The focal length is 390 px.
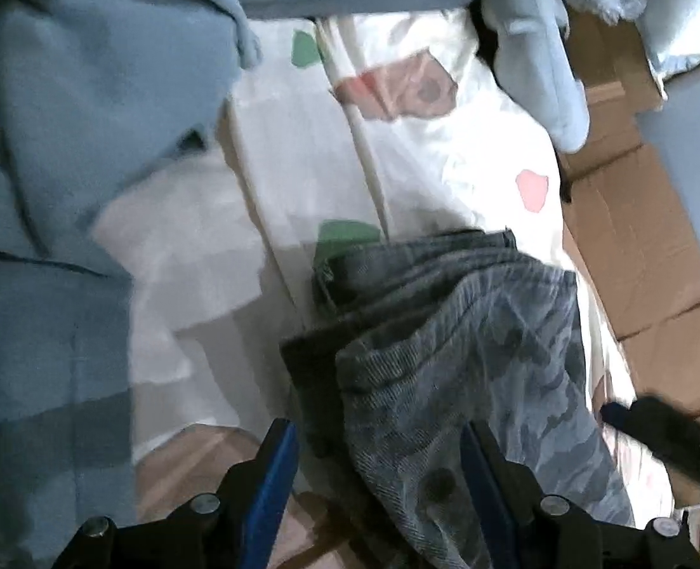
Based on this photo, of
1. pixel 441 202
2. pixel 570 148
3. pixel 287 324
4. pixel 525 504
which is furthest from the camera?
pixel 570 148

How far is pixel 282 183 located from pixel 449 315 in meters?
0.126

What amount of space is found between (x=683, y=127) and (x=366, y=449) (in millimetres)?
791

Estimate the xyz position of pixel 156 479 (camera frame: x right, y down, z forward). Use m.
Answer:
(-0.079, 0.074, 0.127)

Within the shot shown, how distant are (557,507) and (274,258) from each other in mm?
178

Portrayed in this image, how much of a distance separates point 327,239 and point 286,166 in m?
0.054

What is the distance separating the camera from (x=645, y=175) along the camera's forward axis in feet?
1.807

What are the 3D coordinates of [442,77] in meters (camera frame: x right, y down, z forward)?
(0.091, -0.221, 0.361)

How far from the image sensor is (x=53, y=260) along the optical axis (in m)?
0.128

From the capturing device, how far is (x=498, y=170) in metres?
0.376

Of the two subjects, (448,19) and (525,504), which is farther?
(448,19)

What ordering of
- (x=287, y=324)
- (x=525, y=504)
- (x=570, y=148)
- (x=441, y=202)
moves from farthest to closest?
(x=570, y=148) → (x=441, y=202) → (x=287, y=324) → (x=525, y=504)

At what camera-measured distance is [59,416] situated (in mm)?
111

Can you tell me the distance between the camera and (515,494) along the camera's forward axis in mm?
73

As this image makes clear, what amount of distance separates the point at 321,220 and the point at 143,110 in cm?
12.9

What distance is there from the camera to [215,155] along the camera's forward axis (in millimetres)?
211

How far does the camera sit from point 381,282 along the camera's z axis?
7.61 inches

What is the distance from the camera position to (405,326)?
0.172 m

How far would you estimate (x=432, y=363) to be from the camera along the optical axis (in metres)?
0.172

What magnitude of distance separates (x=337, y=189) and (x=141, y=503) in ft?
0.703

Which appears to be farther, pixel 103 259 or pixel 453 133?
pixel 453 133

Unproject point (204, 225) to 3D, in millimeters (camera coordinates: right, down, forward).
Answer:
(-75, -32, 190)

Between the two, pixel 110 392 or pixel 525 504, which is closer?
pixel 525 504
